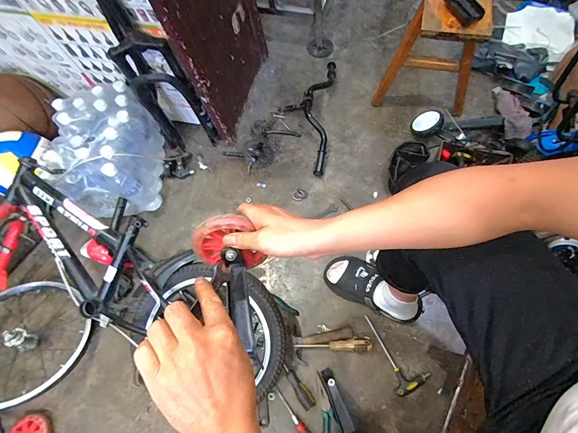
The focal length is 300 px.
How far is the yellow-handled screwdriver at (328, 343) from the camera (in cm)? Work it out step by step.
Edge pixels: (294, 342), (372, 346)
Real size across the line of sight: about 20.8 cm
Apparent size = sqrt((372 - 294)^2 + (346 - 342)^2) = 78 px
Depth = focal length * real size / apparent size = 300 * 20.8 / 78 = 80.0 cm
